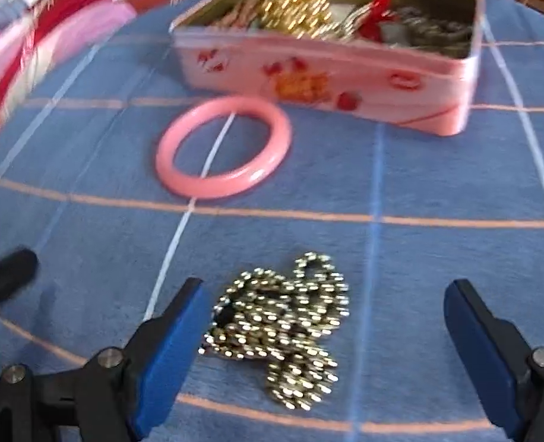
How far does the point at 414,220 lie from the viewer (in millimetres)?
152

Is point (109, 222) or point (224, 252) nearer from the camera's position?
point (224, 252)

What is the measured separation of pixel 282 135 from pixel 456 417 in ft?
0.510

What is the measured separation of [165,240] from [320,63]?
12.1cm

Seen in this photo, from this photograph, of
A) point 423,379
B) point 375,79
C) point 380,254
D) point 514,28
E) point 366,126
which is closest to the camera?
point 423,379

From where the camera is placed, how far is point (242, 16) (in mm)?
249

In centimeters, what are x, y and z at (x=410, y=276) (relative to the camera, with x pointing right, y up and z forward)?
(5.4, -2.3, 13.7)

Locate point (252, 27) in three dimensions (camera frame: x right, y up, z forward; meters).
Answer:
(-0.019, 0.148, 0.253)

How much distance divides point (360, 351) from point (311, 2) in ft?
0.817

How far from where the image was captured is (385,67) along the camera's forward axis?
163mm

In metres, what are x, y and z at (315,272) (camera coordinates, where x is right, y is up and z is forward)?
(0.017, -0.021, 0.145)

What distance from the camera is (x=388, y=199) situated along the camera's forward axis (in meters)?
0.161

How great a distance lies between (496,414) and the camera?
0.064 m

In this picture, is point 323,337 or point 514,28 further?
point 514,28

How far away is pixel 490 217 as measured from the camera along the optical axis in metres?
0.144

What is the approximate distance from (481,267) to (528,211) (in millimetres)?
42

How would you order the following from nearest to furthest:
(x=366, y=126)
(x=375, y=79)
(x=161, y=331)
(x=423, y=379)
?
(x=161, y=331) → (x=423, y=379) → (x=375, y=79) → (x=366, y=126)

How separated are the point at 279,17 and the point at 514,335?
25.3cm

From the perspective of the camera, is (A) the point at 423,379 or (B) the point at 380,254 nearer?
(A) the point at 423,379

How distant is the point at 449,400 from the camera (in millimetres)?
105

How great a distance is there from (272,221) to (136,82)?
0.602ft

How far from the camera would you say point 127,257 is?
169mm

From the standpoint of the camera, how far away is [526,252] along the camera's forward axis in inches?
5.07
